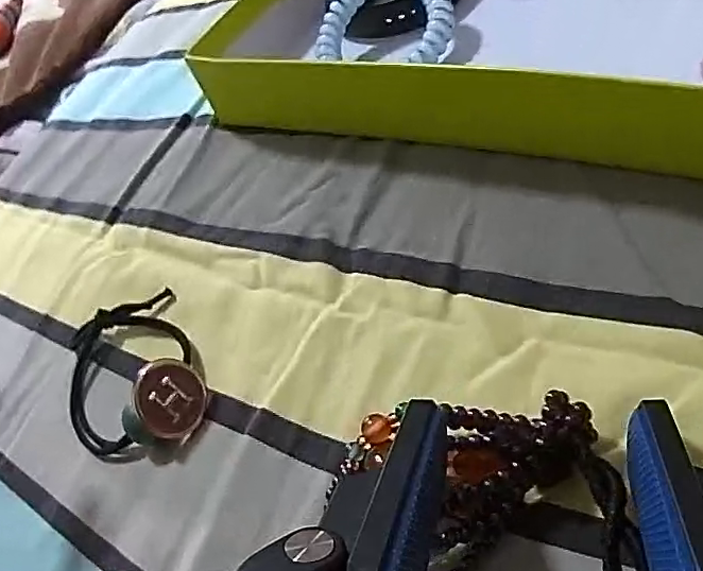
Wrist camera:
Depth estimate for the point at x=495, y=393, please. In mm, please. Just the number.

138

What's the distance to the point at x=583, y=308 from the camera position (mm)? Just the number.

140

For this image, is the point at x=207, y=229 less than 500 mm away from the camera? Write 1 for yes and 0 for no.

1

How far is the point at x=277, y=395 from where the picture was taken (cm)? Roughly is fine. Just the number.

16

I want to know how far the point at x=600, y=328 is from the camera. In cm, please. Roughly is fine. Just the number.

14

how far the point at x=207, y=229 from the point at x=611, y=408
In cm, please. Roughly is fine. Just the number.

14

